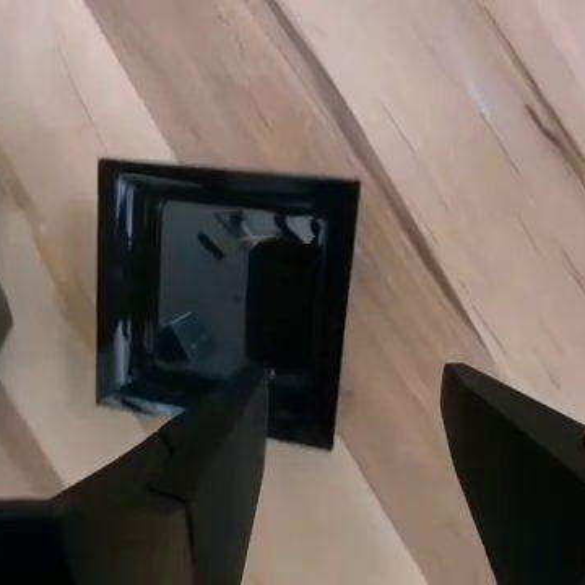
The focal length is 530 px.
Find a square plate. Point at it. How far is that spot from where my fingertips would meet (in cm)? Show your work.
Where the fingertips would meet: pixel (364, 383), depth ≈ 10.9 cm
Square plate: pixel (221, 301), depth ≈ 12.9 cm
Ahead = object depth - fingertip depth = 12.9 - 10.9 = 2.0 cm
Right of the fingertips ≈ -3.3 cm
Down from the fingertips ≈ -1.7 cm
Distance = √(ahead² + right² + down²) = √(2.0² + (-3.3)² + (-1.7)²) = 4.2 cm
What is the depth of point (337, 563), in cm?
14.6
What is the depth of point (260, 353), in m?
0.128
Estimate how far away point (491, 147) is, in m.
0.118
